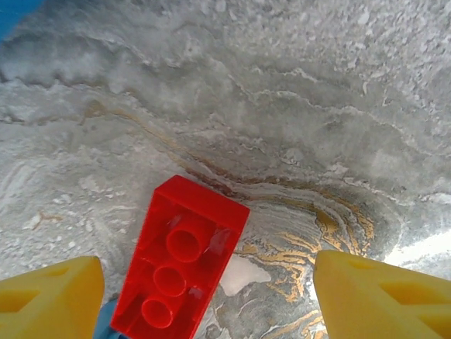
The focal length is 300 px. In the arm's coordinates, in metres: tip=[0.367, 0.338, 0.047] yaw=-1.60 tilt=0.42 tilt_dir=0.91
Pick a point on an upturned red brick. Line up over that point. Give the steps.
Upturned red brick: at (180, 257)
Where the gripper would land: (219, 250)
Error right in the image: about -0.013 m
Error up in the image: about -0.003 m
Image right, in the arm's axes = (cos(yaw), sin(yaw)) = (cos(-1.60), sin(-1.60)) = (-0.029, -1.000)
Image up, in the arm's axes = (-sin(yaw), cos(yaw)) = (1.000, -0.029)
Move = error right * image right + error up * image up = -0.013 * (-0.029, -1.000) + (-0.003) * (1.000, -0.029) = (-0.003, 0.013) m
Target = tip + move = (0.367, 0.338) + (-0.003, 0.013) = (0.364, 0.351) m
Distance to move = sqrt((-0.003)^2 + 0.013^2) = 0.013 m
Lined up before the move (within 0.02 m)? 0.013 < 0.02, so yes
